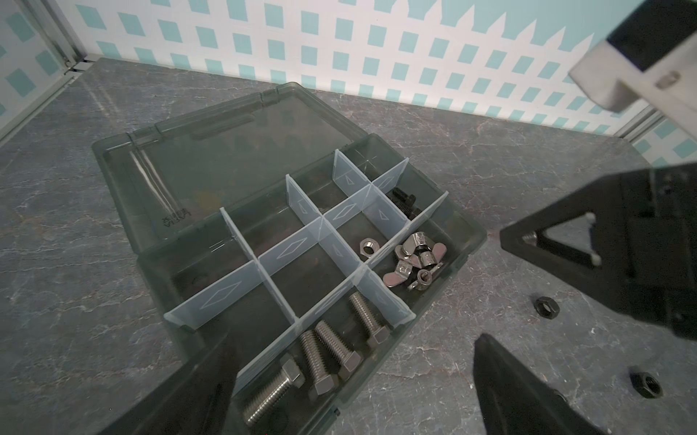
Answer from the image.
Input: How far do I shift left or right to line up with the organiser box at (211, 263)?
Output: 5.9 in left
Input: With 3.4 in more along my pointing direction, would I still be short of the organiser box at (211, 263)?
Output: yes
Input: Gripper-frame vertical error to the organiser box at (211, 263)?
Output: 3.0 in down
